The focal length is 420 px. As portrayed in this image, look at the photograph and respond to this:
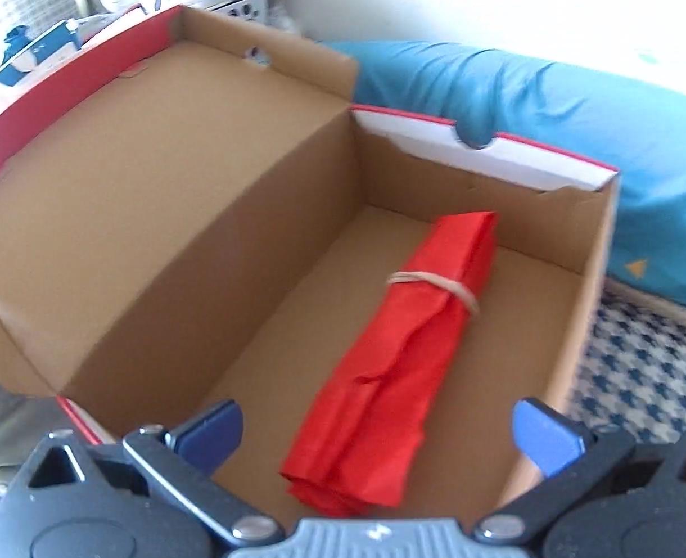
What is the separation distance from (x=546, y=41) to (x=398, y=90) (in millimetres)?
173

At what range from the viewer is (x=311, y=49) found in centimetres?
37.2

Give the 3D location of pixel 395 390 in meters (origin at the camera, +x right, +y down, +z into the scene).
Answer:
(0.034, 0.072, 0.268)

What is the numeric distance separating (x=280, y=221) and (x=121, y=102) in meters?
0.22

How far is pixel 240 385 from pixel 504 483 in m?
0.23

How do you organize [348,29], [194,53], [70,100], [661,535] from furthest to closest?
1. [348,29]
2. [194,53]
3. [70,100]
4. [661,535]

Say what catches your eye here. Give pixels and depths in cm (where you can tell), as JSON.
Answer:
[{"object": "red shopping bag", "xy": [402, 368], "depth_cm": 27.7}, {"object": "open shoe box", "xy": [594, 278]}, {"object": "rubber band", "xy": [442, 283]}, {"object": "blue cushion", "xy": [650, 154], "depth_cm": 28.5}, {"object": "houndstooth cloth", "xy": [678, 396], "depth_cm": 26.1}, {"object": "box lid", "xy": [144, 233], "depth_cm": 28.8}]

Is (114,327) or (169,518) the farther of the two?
(114,327)

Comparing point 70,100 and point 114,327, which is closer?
point 114,327

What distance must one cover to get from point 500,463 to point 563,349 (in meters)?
0.12

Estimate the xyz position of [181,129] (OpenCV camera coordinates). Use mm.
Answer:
(-148, -137, 349)

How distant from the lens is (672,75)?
0.28 m

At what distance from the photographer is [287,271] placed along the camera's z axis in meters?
0.39

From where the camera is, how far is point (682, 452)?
5.8 cm

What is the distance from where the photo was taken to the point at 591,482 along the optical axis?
5.8 centimetres

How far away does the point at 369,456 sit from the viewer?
0.792 ft

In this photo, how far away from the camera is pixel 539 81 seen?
342 mm

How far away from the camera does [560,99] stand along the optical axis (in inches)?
12.97
